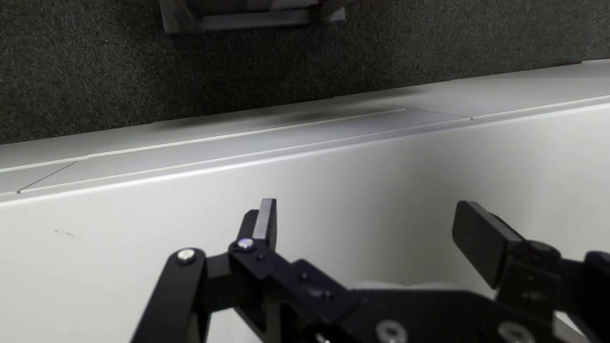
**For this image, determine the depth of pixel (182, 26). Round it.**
The depth of pixel (182, 26) is 104 cm.

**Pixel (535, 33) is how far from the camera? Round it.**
Seen from the camera, pixel (535, 33) lies at a depth of 144 cm.

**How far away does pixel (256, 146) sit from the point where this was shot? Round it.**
Pixel (256, 146) lies at roughly 44 cm from the camera.

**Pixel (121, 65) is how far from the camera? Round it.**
From where the picture was taken, pixel (121, 65) is about 114 cm away.

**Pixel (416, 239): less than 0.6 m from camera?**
yes

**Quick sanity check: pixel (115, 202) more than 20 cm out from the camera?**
yes

